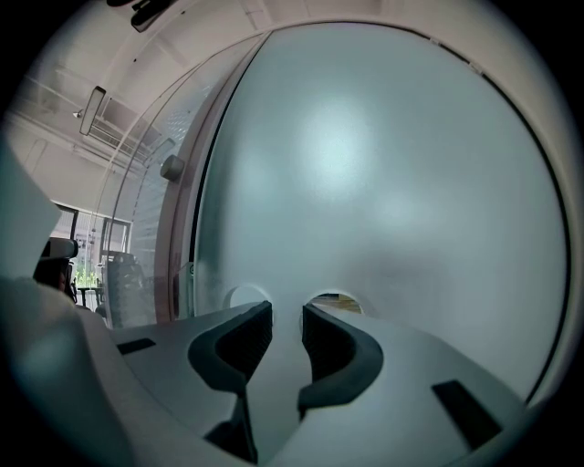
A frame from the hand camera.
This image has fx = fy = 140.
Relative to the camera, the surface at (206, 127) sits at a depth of 0.153 m.
